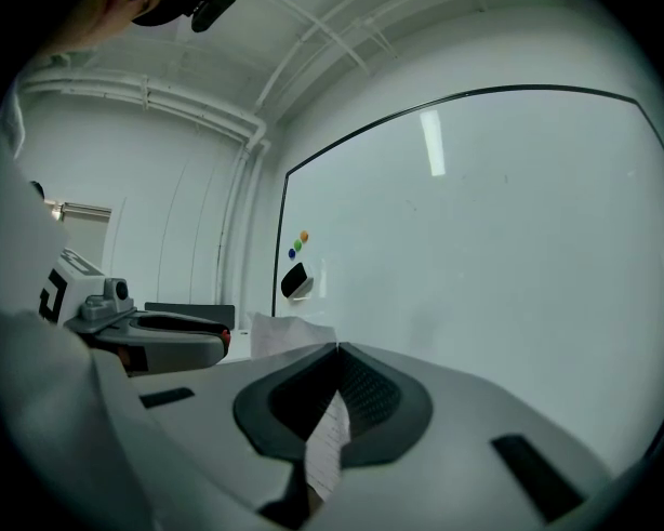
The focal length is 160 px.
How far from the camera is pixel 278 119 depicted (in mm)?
1566

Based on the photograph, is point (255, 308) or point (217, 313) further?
point (255, 308)

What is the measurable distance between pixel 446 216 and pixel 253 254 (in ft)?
5.186

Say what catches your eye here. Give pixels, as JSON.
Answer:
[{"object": "sheet", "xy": [328, 443]}]

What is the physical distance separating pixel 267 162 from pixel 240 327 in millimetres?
1745

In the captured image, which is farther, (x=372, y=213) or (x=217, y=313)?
(x=217, y=313)

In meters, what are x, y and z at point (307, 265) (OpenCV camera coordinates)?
(-0.066, 0.000, 0.442)

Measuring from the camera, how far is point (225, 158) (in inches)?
51.26

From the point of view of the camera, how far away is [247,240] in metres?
1.461

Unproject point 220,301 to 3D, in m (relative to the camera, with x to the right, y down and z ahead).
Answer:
(-1.007, 0.318, 1.288)

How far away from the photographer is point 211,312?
1.174 m

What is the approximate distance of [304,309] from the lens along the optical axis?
43.5cm

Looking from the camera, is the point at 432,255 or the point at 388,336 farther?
the point at 388,336

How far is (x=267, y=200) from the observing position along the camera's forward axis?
1601 millimetres

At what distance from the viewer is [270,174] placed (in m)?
1.619

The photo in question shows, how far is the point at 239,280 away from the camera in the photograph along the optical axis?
4.551ft

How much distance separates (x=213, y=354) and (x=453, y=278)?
0.315 m

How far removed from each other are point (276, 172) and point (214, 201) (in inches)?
28.86
